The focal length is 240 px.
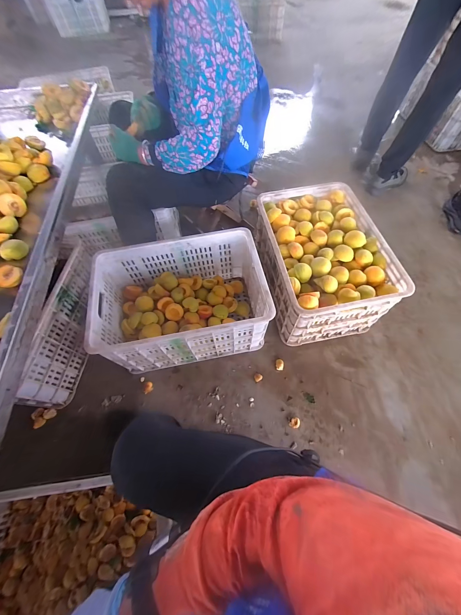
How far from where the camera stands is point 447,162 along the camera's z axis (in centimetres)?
140.1

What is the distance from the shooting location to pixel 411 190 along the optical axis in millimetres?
1333

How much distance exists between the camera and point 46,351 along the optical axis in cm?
69.5

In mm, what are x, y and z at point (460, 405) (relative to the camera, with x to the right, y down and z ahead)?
(763, 325, 797)

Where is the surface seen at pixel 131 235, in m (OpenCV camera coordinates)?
(-0.367, -0.268, 0.890)

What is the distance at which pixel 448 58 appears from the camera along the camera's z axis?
1005 millimetres

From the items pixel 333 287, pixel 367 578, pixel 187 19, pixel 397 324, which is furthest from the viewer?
pixel 397 324

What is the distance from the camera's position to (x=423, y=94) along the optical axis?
1.119m

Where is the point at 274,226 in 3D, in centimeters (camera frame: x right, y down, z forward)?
(15.9, -29.0, 86.1)

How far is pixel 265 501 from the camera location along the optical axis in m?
0.233

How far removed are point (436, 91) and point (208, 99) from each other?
1208mm

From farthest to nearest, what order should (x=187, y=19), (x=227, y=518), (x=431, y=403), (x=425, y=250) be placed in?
(x=425, y=250), (x=431, y=403), (x=187, y=19), (x=227, y=518)

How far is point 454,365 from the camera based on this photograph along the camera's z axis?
0.855 m

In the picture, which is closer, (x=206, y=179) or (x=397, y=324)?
(x=206, y=179)

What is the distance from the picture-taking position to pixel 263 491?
240 millimetres

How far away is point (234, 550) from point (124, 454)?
0.485 metres

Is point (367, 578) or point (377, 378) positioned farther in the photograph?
point (377, 378)

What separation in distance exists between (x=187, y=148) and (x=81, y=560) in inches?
40.63

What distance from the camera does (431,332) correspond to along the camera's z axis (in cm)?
90.4

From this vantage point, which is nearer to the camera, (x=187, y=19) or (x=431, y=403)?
(x=187, y=19)

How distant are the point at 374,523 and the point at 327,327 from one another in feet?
2.219

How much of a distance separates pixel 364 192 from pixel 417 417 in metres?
1.211

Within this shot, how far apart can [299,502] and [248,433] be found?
0.589 m
